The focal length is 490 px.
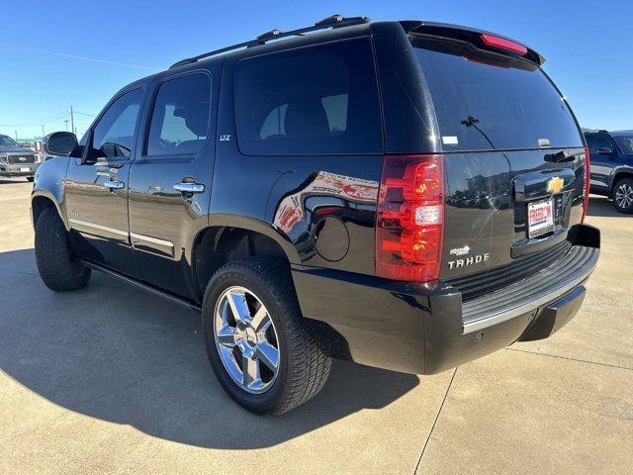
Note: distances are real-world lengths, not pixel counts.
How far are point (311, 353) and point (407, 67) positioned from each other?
137cm

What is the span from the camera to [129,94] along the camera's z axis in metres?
3.75

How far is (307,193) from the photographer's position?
7.18 ft

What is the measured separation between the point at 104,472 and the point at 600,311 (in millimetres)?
3894

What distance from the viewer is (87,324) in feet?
12.9

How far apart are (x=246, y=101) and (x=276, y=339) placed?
1.29 meters

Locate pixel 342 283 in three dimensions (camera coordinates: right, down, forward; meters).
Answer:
(0.11, 0.19, 2.08)

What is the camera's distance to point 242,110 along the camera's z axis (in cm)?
269

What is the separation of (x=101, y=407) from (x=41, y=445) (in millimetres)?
365

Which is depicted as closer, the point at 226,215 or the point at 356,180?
the point at 356,180

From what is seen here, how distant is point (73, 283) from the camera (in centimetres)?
468

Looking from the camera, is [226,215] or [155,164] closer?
[226,215]

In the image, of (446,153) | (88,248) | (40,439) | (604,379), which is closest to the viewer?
(446,153)

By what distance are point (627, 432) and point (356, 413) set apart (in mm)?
1342

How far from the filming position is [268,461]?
228cm

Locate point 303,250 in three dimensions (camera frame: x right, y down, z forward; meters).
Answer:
(-0.06, 0.06, 2.22)

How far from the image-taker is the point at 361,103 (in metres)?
2.10

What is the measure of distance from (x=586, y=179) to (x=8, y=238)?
787cm

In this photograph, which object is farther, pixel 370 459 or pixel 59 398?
pixel 59 398

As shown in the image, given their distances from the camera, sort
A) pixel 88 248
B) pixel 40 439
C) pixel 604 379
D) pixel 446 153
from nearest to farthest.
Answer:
pixel 446 153, pixel 40 439, pixel 604 379, pixel 88 248

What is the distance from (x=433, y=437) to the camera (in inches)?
95.5

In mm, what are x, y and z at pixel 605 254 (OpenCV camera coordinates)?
(3687, 221, 6281)

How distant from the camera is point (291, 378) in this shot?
2375mm
